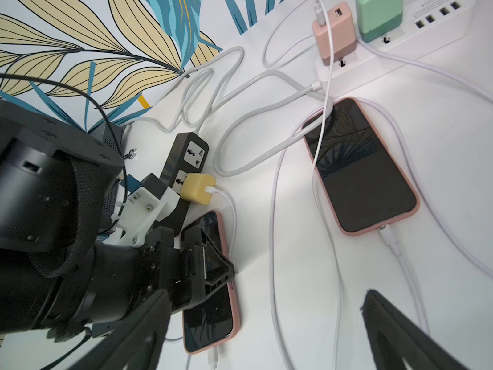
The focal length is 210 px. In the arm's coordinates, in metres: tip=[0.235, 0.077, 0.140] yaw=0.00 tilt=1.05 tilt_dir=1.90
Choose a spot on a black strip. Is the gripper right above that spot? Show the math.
Black strip: at (188, 160)
Going straight down, the gripper lands at: (335, 303)
Gap right in the image ~ -0.195 m
Gap up in the image ~ 0.187 m
Image right, in the arm's axes = (cos(yaw), sin(yaw)) = (cos(0.00), sin(0.00)) = (1.000, 0.000)
Image up, in the arm's axes = (-sin(yaw), cos(yaw)) = (0.000, 1.000)
Move = gap right * image right + gap up * image up = -0.195 * (1.000, 0.000) + 0.187 * (0.000, 1.000) = (-0.195, 0.187) m
New position = tip + move = (0.235, 0.077) + (-0.195, 0.187) = (0.040, 0.264) m
Distance to move = sqrt((-0.195)**2 + 0.187**2) = 0.270 m
Lined up (within 0.02 m)? 0.270 >= 0.02, so no
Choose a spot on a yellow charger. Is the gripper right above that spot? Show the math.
Yellow charger: at (197, 189)
Going straight down, the gripper lands at: (335, 303)
Gap right in the image ~ -0.171 m
Gap up in the image ~ 0.137 m
Image right, in the arm's axes = (cos(yaw), sin(yaw)) = (cos(0.00), sin(0.00)) = (1.000, 0.000)
Image up, in the arm's axes = (-sin(yaw), cos(yaw)) = (0.000, 1.000)
Move = gap right * image right + gap up * image up = -0.171 * (1.000, 0.000) + 0.137 * (0.000, 1.000) = (-0.171, 0.137) m
New position = tip + move = (0.235, 0.077) + (-0.171, 0.137) = (0.064, 0.214) m
Distance to move = sqrt((-0.171)**2 + 0.137**2) = 0.219 m
Lined up (within 0.02 m)? 0.219 >= 0.02, so no
